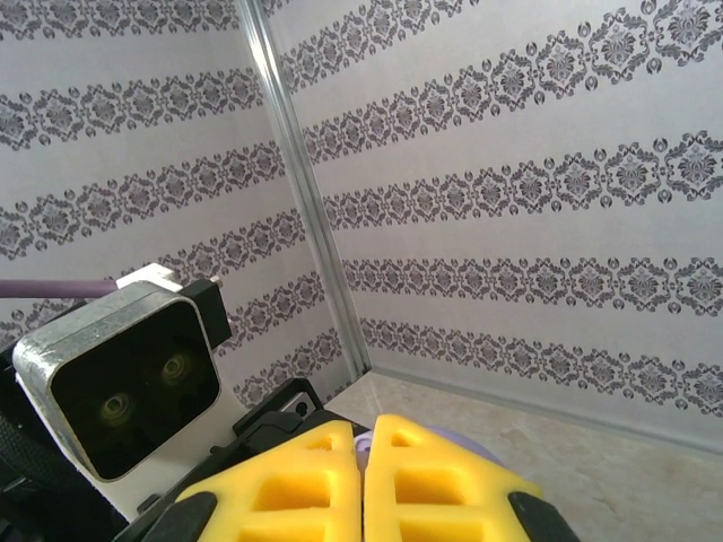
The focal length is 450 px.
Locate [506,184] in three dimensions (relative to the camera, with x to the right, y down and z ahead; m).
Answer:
(0.198, -0.125, 0.606)

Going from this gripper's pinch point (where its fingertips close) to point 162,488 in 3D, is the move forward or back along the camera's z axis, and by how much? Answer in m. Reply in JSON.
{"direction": "forward", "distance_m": 0.054}

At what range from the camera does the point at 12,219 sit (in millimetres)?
590

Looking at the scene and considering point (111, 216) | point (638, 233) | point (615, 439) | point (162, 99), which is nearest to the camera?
point (638, 233)

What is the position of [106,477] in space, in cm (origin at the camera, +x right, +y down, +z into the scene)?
(-6.8, 5.4, 11.7)

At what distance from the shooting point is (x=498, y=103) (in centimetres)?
57.1

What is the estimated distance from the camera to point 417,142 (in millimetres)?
683

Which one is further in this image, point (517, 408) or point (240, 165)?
point (240, 165)

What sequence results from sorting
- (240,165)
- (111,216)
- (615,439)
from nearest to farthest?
(615,439) < (111,216) < (240,165)

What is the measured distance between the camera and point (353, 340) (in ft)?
3.221

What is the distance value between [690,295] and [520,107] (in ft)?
0.971

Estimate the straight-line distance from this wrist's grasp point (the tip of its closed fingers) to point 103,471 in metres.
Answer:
0.074

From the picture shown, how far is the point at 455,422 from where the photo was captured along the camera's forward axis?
0.705 metres

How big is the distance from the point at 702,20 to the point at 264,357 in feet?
2.557

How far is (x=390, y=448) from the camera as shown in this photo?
0.253 feet

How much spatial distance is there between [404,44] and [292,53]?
259mm

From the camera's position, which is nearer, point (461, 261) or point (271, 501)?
point (271, 501)

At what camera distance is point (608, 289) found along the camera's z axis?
0.562 m

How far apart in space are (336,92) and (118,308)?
715mm

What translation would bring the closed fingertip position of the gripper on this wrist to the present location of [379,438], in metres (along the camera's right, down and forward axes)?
(0.002, -0.006, -0.013)

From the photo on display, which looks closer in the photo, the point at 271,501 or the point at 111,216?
the point at 271,501

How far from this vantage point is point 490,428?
67.1 centimetres

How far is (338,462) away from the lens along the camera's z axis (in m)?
0.072

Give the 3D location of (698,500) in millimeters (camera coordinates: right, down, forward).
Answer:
(361, 241, 471)

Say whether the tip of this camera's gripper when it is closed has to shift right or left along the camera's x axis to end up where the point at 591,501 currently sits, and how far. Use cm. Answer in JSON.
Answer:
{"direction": "right", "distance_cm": 26.3}

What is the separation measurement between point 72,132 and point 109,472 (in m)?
0.673

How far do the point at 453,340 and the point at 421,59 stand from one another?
0.459m
